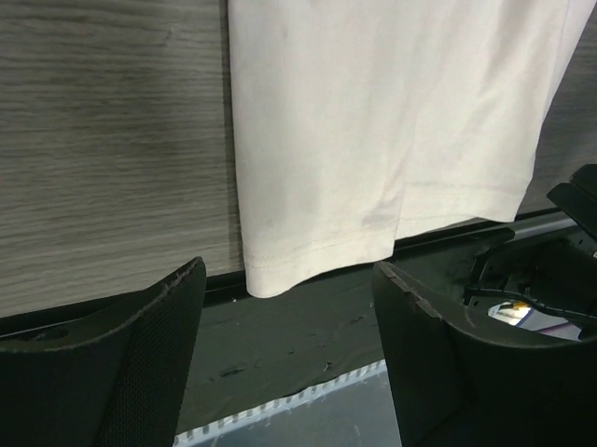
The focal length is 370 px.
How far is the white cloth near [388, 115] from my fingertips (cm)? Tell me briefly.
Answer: About 10.3 centimetres straight-line.
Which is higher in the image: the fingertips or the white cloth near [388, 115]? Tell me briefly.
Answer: The white cloth near [388, 115] is higher in the image.
